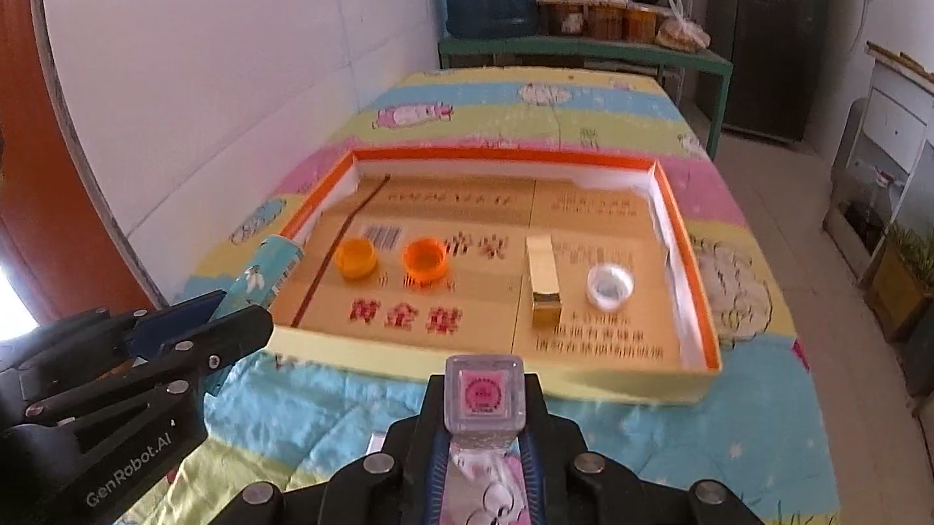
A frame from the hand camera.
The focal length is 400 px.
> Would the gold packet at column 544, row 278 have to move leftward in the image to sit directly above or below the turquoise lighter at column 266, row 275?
Yes.
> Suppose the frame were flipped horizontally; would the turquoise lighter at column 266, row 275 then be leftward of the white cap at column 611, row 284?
No.
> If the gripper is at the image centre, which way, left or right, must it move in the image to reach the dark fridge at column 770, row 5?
Right.
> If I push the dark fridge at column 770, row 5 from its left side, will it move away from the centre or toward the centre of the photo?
Away from the centre.
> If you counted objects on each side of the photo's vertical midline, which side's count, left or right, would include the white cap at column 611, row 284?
Right.
